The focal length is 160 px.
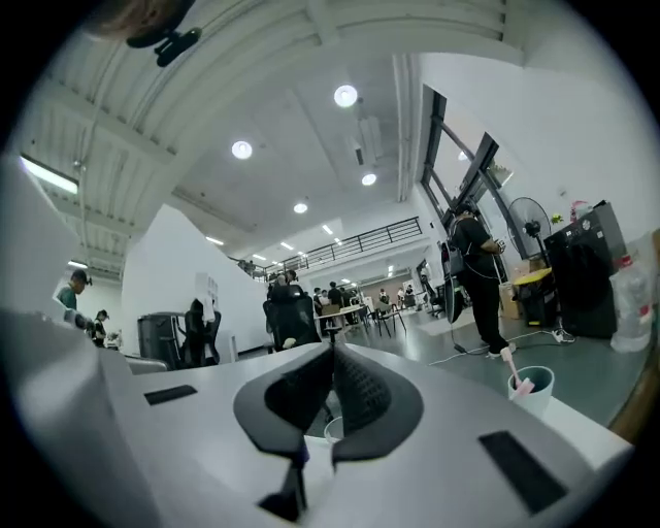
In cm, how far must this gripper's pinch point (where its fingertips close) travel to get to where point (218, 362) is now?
218.5

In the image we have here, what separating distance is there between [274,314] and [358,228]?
6.207m

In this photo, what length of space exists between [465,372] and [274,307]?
187.0cm

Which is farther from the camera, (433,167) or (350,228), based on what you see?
(350,228)

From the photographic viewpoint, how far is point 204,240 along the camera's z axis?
3.373 m

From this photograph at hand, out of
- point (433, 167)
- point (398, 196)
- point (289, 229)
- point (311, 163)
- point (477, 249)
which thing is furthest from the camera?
point (289, 229)

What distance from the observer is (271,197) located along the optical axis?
242.36 inches

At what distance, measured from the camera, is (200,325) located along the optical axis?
1.334 m

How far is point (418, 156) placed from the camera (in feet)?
13.179

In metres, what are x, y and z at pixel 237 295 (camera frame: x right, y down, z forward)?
(-2.862, 0.808, 4.124)

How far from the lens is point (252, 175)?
486.7 centimetres

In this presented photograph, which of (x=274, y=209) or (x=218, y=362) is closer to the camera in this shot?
(x=218, y=362)

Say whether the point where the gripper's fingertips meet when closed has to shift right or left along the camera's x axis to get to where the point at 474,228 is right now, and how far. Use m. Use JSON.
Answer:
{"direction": "right", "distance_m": 1.317}

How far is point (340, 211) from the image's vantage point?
286.79 inches

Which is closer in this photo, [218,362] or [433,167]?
[218,362]

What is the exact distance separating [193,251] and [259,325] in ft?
10.073

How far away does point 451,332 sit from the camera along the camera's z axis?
6.826ft

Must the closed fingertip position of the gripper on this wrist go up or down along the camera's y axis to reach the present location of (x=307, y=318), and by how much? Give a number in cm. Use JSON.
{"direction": "down", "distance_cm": 46.4}

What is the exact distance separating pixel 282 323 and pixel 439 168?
555.7 cm

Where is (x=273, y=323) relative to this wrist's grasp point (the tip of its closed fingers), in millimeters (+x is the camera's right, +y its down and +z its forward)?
(-587, 482, 1303)

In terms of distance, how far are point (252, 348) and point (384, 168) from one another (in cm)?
779.3

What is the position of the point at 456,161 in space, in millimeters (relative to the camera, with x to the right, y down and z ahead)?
(2963, -2615, 2817)

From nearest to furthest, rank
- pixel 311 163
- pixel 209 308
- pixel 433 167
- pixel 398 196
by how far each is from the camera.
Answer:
pixel 209 308, pixel 433 167, pixel 311 163, pixel 398 196

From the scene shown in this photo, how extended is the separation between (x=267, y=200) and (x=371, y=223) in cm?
474.5

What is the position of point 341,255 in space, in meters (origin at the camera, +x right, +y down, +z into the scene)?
(0.293, -0.567, 6.973)

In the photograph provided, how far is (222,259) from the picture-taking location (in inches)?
152.87

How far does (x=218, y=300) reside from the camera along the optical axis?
329.4 centimetres
